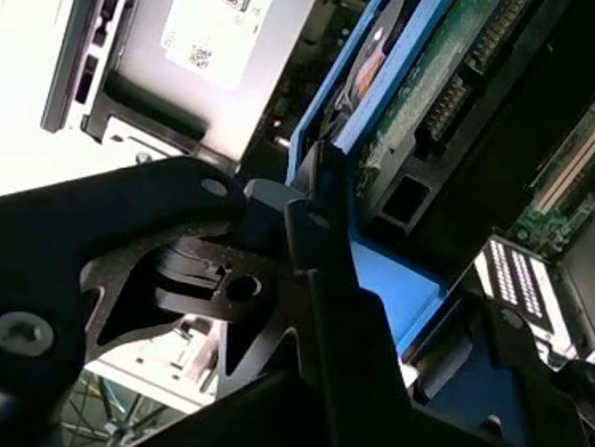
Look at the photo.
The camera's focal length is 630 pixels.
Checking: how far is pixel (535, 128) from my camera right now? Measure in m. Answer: 0.124 m
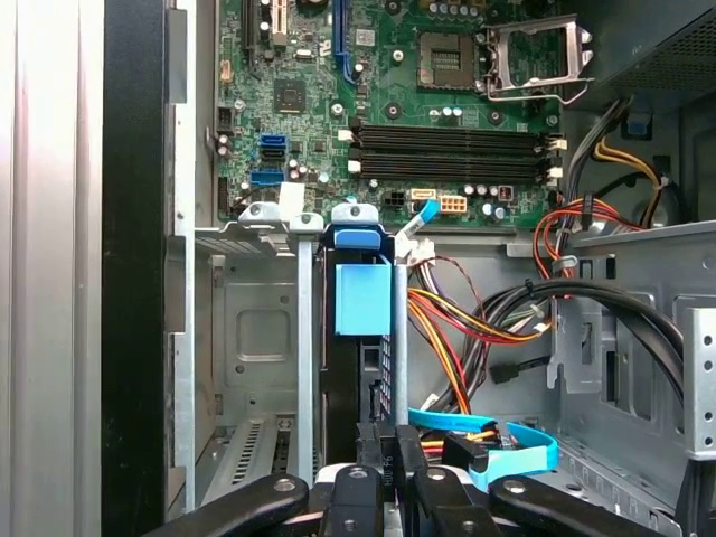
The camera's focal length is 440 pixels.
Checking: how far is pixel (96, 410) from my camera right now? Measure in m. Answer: 0.305 m
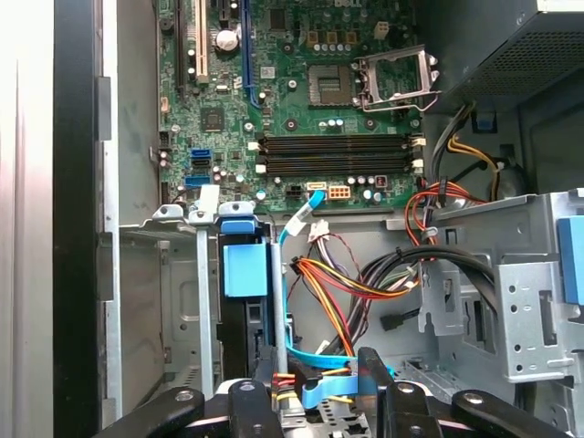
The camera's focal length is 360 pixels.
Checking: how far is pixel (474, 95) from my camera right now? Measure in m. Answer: 0.322 m
